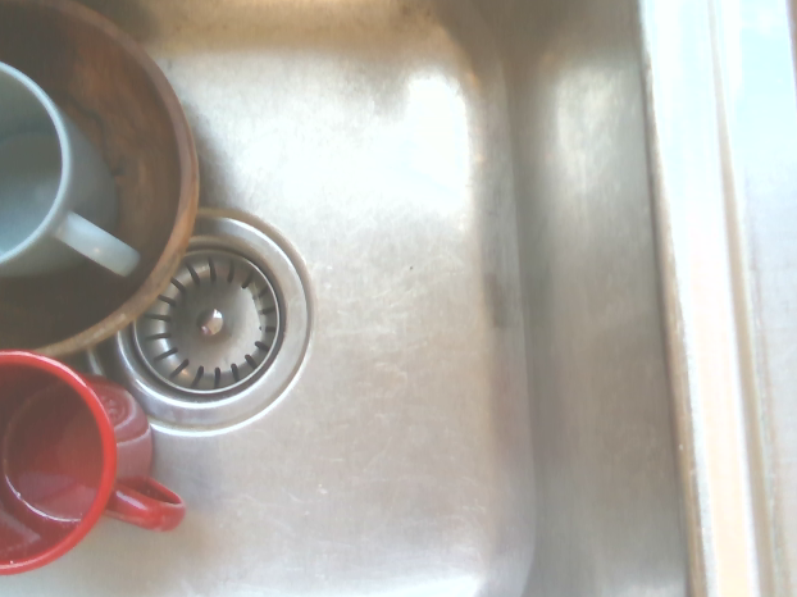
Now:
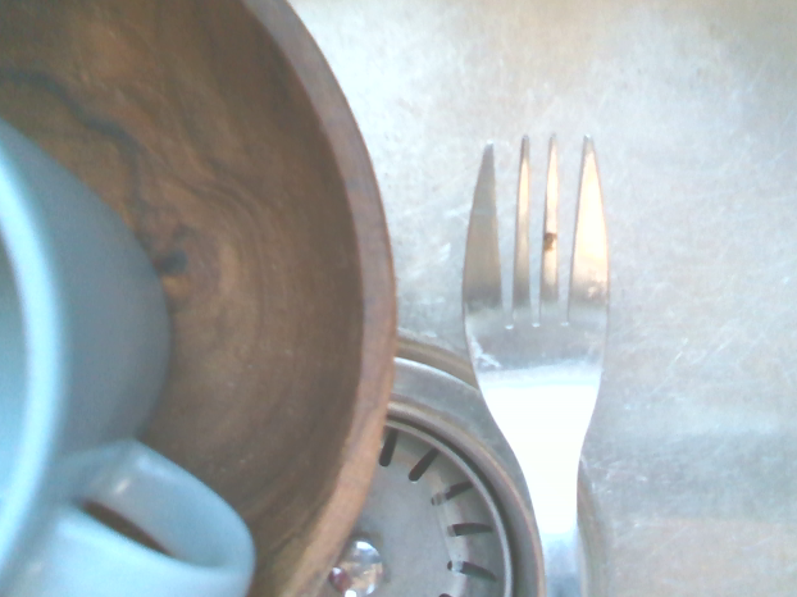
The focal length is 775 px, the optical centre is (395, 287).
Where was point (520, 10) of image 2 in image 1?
[291, 45]
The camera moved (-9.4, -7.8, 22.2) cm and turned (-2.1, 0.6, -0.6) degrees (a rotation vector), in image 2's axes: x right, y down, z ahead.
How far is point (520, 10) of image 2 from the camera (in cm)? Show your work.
In image 1: (291, 45)
Lens distortion: small
Corrected for the turn = (291, 45) rotated by (2.1, -0.6, 0.6) degrees = (284, 12)
Parallax in x = 284 - 520 = -236 px
Pixels from centre = 284 - 395 = -111 px
Depth = (focal length · move right - pixels from centre · move ahead) / parallax = (775 · (-9.4) - (-111) · 22.2) / (-236) = (-7285 - (-2464.2)) / (-236) = -4820.8 / (-236) = 20.4 cm
